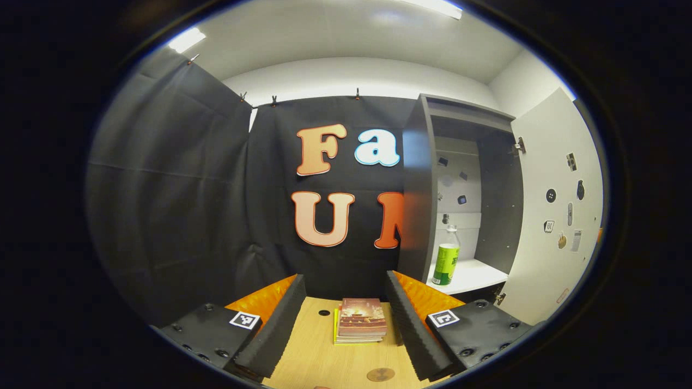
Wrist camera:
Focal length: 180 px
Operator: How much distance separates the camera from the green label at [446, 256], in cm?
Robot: Close to 40.3 cm.
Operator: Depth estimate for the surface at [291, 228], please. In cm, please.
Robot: The surface at [291, 228] sits about 93.5 cm away.
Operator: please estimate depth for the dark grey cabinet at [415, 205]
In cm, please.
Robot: I'd estimate 52.4 cm.
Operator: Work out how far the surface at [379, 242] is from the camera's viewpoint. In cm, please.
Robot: That's 82.3 cm.
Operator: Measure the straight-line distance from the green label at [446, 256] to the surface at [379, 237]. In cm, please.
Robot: About 44.6 cm apart.
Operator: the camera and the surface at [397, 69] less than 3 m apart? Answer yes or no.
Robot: Yes
